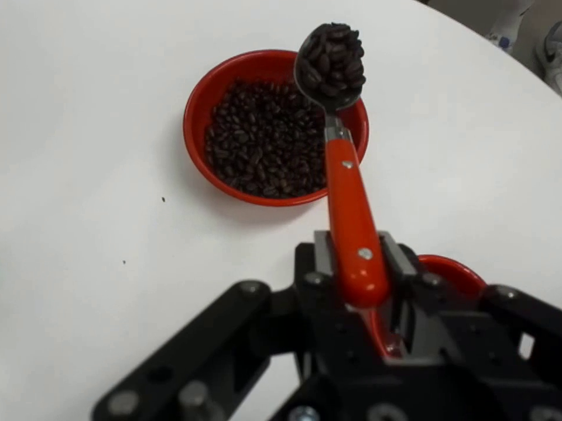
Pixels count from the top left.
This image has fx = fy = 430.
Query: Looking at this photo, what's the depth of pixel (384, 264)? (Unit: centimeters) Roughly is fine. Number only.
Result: 14
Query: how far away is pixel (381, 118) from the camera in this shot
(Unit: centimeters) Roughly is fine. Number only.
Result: 46
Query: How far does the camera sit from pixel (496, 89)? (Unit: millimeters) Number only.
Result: 481
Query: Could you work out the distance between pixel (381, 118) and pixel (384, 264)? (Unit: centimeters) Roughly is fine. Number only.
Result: 34
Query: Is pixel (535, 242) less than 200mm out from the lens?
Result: No.
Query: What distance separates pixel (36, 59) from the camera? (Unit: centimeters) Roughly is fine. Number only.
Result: 47
